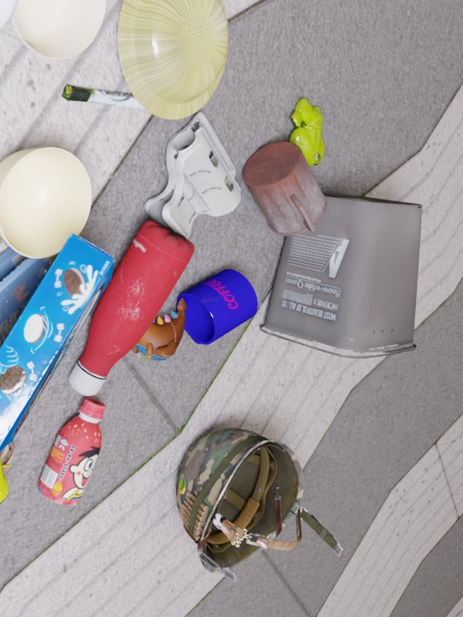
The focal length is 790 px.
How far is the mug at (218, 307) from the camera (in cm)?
112.0
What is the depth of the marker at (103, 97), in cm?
91.7
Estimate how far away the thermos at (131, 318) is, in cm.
99.0
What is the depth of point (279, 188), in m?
1.050
